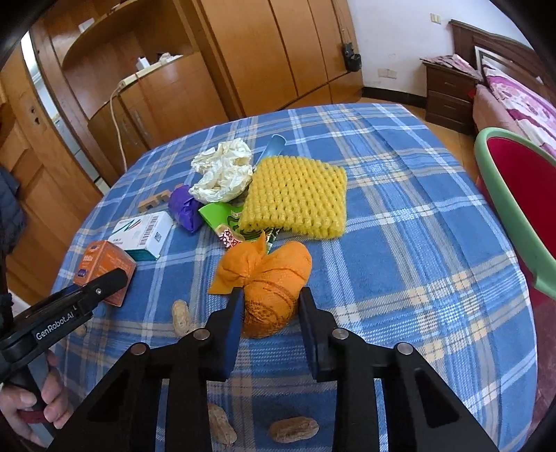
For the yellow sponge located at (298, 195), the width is seventy-five millimetres.
